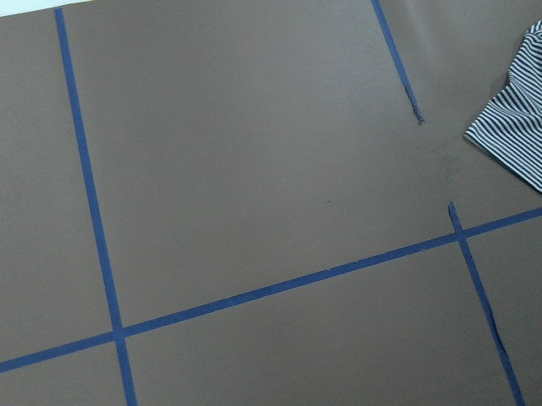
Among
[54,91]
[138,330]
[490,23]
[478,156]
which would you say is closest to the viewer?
[138,330]

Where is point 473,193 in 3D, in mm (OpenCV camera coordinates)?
(251, -15, 488)

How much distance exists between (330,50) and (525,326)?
0.411 meters

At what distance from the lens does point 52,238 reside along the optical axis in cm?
42.9

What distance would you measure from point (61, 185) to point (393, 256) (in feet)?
1.272

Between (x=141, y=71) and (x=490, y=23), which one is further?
(x=490, y=23)

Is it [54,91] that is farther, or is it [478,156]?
[478,156]

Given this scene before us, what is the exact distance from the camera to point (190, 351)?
41.8 cm

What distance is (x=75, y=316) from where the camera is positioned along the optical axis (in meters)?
0.415

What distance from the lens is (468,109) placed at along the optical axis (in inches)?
20.17

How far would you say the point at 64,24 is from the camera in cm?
48.3

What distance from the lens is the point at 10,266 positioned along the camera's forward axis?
0.419 meters

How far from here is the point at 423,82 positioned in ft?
1.686

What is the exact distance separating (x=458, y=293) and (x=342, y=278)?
13.9cm

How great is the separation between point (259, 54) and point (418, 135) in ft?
0.742

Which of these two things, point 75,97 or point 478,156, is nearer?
point 75,97

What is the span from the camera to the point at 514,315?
0.460 metres

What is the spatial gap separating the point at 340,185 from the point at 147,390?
30.8 centimetres

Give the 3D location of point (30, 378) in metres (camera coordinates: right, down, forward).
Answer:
(-0.245, 0.176, 0.398)

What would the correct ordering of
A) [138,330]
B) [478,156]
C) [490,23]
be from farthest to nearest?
[490,23], [478,156], [138,330]

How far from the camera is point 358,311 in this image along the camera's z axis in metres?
0.443

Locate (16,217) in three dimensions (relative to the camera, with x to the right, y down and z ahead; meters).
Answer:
(-0.279, 0.014, 0.430)

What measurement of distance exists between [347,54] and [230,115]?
0.175 metres
